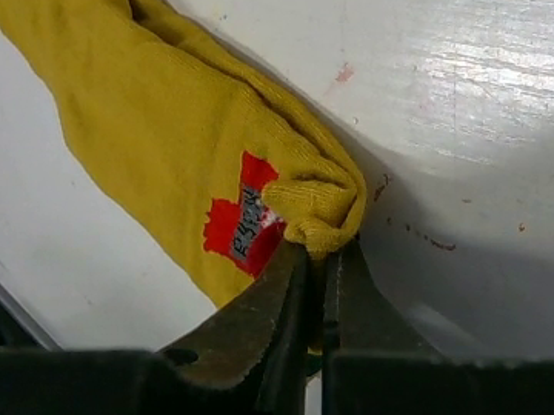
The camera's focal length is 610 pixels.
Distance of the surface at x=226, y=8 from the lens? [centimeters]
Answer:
15.5 centimetres
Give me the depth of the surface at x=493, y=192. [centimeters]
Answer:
11.4 centimetres
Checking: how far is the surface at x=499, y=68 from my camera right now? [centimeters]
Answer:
10.2 centimetres
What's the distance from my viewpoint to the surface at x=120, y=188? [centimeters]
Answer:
22.0 centimetres
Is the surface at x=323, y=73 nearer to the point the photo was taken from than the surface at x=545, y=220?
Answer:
Nope
